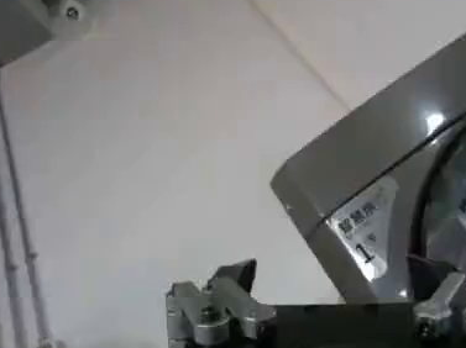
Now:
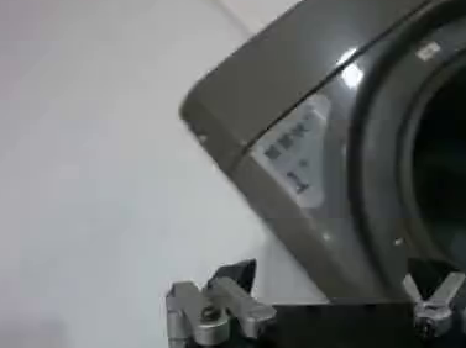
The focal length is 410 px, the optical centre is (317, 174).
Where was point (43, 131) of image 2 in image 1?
[160, 177]
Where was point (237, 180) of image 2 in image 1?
[314, 246]
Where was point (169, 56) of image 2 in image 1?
[268, 116]
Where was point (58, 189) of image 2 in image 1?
[167, 228]
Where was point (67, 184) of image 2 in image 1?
[174, 224]
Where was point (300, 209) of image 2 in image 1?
[365, 277]
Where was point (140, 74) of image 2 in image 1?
[241, 132]
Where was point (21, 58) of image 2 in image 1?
[150, 115]
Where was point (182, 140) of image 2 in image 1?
[272, 192]
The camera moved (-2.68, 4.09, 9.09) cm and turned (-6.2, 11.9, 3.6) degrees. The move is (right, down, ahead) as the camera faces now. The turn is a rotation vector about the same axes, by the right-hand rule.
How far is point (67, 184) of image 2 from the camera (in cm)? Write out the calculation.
In image 1: (174, 224)
Lens distortion: small
With the camera's turn undone = (174, 224) rotated by (6.2, -11.9, -3.6) degrees = (74, 195)
Shift in y = 195 - 184 = 11 px
Pixels from centre = 195 - 174 = 21 px
Depth = (focal length * move down - pixels from centre * move ahead) / shift = (410 * 4.09 - 21 * 9.09) / 11 = (1676.9 - 190.89) / 11 = 1486.01 / 11 = 135.1 cm
